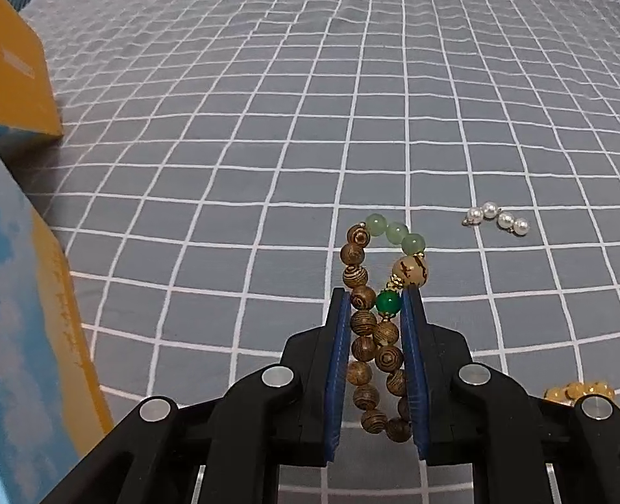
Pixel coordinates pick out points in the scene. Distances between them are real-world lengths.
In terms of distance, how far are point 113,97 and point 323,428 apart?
45.5cm

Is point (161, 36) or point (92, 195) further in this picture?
point (161, 36)

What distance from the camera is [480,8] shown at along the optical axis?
1.639 ft

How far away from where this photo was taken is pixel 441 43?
0.432 metres

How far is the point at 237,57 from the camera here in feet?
1.401

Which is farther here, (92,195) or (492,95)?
(492,95)

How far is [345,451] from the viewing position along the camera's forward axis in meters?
0.187

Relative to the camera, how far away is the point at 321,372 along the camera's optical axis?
3.23 inches

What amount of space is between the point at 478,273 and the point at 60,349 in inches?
10.05

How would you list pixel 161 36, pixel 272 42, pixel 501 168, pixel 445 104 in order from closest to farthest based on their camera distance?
pixel 501 168 < pixel 445 104 < pixel 272 42 < pixel 161 36

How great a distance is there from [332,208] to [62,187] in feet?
0.809

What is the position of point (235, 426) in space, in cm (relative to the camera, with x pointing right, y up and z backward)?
(-1.4, -3.1, -6.6)

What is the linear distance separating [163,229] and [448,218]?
0.666 feet

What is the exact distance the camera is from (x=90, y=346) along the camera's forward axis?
0.750 ft

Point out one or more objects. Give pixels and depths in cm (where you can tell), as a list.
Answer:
- bed [312,73]: 39.2 cm
- wooden bead bracelet [371,333]

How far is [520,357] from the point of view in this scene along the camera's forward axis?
0.660ft

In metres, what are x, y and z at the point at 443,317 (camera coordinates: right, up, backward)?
(0.077, -0.040, -0.222)

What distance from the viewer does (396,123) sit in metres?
0.333
